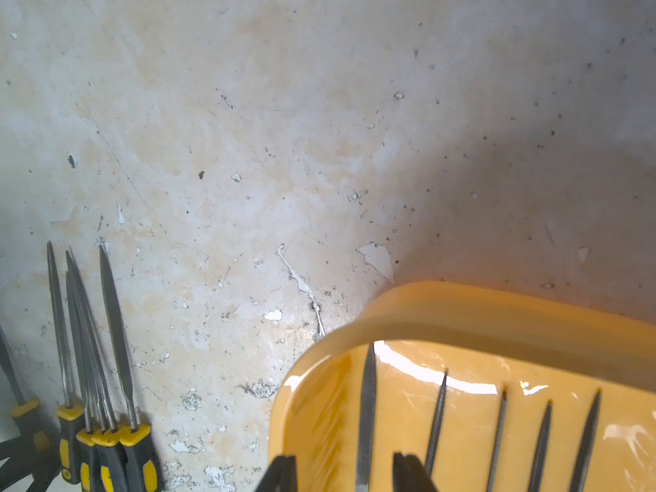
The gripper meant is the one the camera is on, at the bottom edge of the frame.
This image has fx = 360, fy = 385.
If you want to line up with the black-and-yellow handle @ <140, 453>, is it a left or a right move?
left
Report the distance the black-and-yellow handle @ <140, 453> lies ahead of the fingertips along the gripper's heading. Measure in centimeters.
10.0 cm
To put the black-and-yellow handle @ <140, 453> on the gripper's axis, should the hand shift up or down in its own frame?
down
